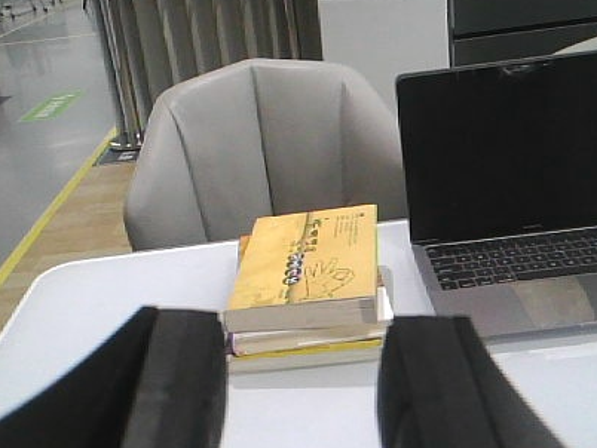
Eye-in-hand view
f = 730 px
Which of point (104,359) or point (587,390) is the shorter distance from the camera? Tell me briefly.

In the depth comparison of point (104,359) and point (587,390), the closer one is point (104,359).

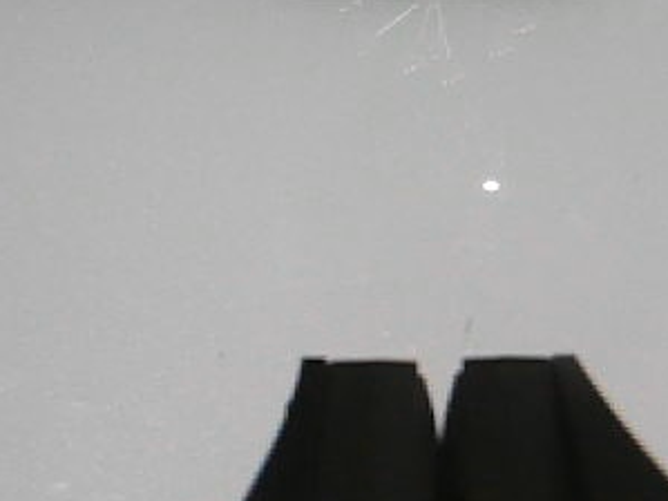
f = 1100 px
Which of point (39,320) or point (266,104) is the shorter distance from the camera? Tell me briefly.

In the depth comparison of point (39,320) and point (266,104), the closer one is point (39,320).

